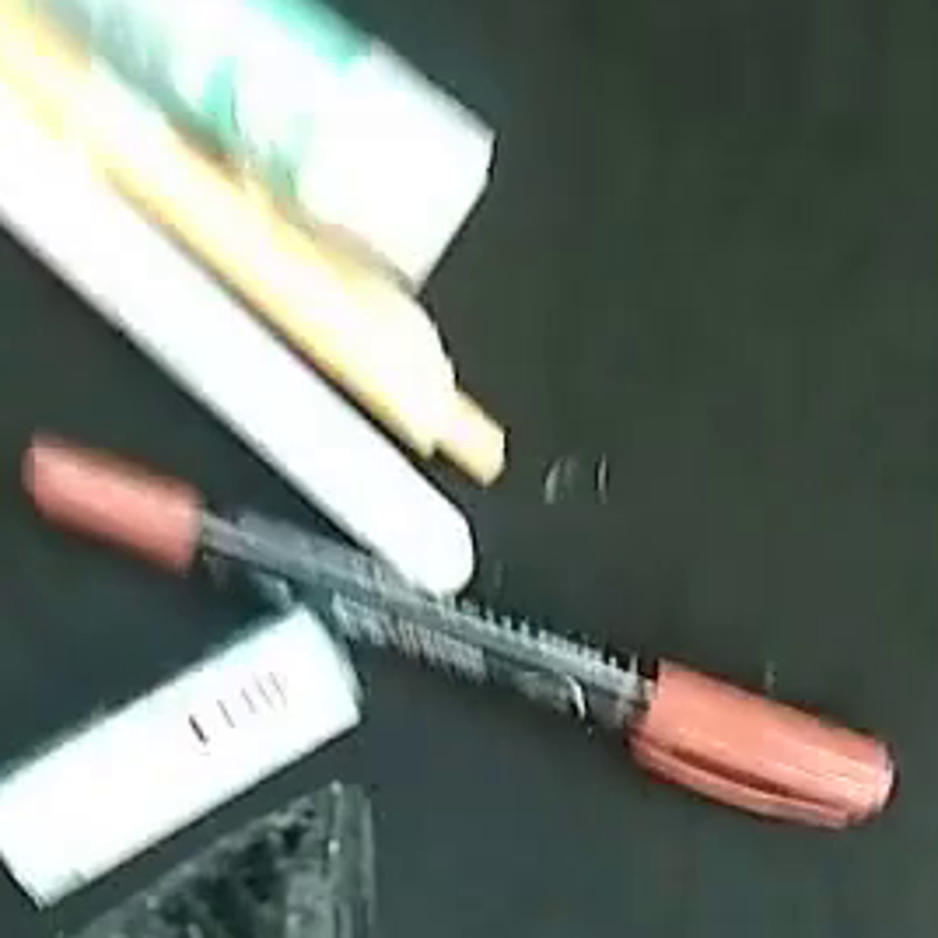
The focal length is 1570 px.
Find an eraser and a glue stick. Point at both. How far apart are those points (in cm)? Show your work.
Eraser: at (169, 754), depth ≈ 24.9 cm
Glue stick: at (197, 19), depth ≈ 24.4 cm
Offset in the image plane ≈ 11.4 cm
Depth offset = 24.9 - 24.4 = 0.5 cm
Distance = √(offset in the image plane² + depth offset²) = √(11.4² + 0.5²) = 11.4 cm
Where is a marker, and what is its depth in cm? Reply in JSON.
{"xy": [446, 638], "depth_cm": 26.1}
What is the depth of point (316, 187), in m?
0.247
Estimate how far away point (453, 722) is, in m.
0.265
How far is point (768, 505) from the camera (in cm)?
26.2
